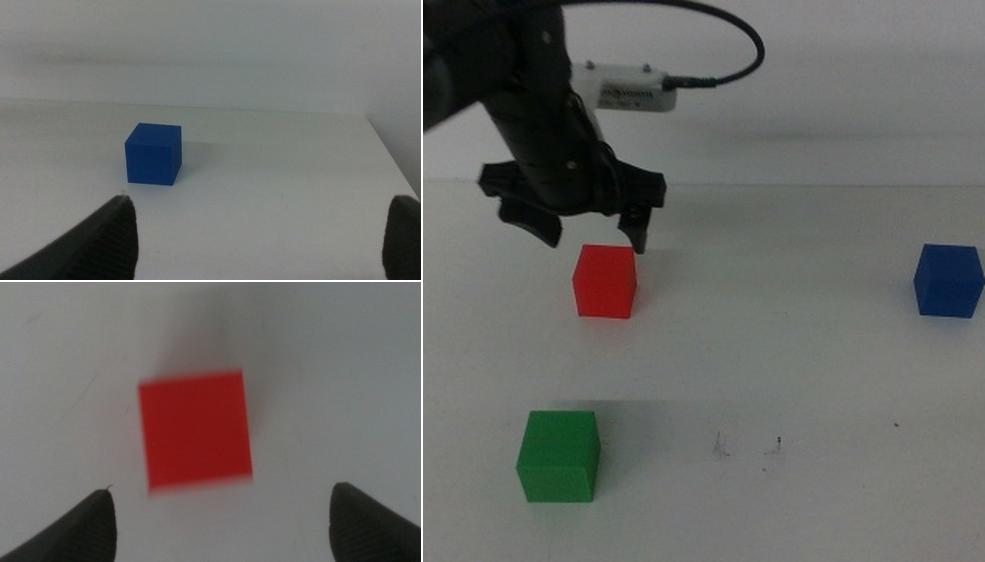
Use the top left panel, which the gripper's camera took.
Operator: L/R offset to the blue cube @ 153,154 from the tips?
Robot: 0.098 m to the left
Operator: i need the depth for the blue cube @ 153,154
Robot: 0.435 m
